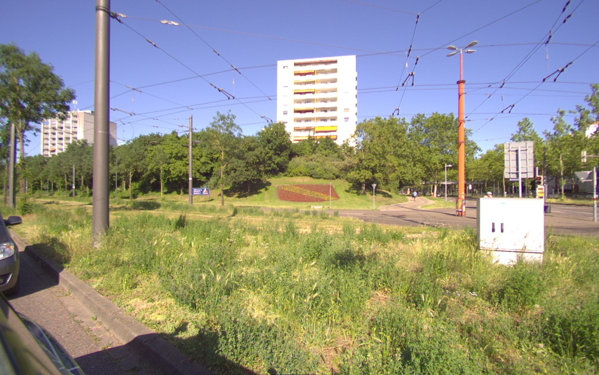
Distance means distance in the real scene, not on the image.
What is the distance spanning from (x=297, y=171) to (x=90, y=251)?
47686mm

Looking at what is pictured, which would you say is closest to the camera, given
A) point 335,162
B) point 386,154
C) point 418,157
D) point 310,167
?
point 386,154

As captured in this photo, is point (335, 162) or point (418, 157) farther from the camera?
point (418, 157)

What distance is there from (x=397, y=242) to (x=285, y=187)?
41344 millimetres

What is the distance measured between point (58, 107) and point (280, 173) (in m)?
39.5

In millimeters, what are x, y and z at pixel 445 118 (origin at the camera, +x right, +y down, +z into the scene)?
(33452, -14715, 69134)

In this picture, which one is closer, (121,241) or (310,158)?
(121,241)

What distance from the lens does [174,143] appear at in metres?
54.7

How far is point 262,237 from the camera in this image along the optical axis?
349 inches

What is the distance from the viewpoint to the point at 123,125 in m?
24.4

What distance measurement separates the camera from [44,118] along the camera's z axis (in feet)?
50.1

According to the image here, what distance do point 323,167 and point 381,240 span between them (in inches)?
1788

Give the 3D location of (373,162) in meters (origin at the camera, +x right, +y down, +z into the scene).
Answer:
(11.26, -3.28, 44.32)

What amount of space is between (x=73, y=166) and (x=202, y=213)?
42962 mm

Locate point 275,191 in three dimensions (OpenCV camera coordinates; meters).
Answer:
(-2.99, 0.71, 49.02)

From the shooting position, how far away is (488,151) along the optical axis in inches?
2649

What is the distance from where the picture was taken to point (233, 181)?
4288 cm

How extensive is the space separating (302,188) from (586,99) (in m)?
36.7

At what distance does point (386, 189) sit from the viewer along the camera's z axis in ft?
193

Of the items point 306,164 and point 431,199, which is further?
point 431,199

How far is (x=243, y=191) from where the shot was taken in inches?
1981

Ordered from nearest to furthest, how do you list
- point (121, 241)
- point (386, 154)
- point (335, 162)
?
point (121, 241), point (386, 154), point (335, 162)

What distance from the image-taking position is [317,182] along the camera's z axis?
52.6m
